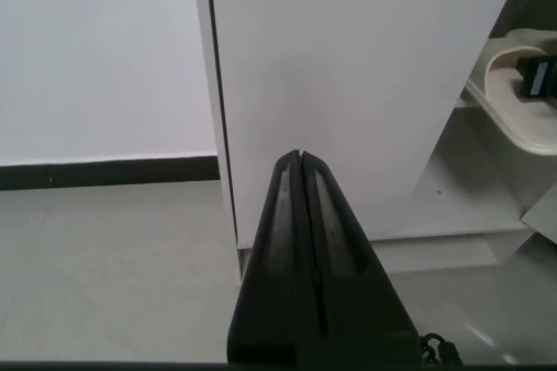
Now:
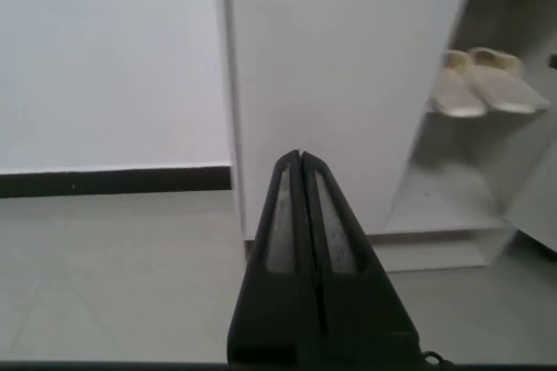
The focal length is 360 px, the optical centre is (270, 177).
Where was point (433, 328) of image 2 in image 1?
[439, 336]
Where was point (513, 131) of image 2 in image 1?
hidden
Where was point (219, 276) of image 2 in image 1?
[209, 279]
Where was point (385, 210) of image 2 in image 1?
[392, 216]
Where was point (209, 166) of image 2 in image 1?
[196, 156]
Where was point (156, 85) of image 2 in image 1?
[133, 68]
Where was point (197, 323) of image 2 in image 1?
[185, 332]
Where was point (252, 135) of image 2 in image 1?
[238, 143]
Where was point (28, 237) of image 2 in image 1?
[2, 236]
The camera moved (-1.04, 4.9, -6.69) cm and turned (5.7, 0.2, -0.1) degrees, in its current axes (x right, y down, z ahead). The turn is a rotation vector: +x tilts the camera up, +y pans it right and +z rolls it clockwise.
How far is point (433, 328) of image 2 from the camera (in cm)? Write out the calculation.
Same point in image 1: (439, 336)
Lens distortion: small
With the camera's turn undone = (439, 336) rotated by (-5.7, -0.2, 0.1) degrees = (446, 381)
Shift in y = 381 − 328 = 53 px
Pixels from centre = 381 − 177 = 204 px
Depth = (focal length × move down − pixels from centre × move ahead) / shift = (360 × 4.9 − 204 × (-6.69)) / 53 = (1764 − (-1364.76)) / 53 = 3128.76 / 53 = 59.0 cm
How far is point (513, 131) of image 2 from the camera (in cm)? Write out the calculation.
Same point in image 1: hidden, so can't triangulate
Estimated depth ≈ 54.1 cm
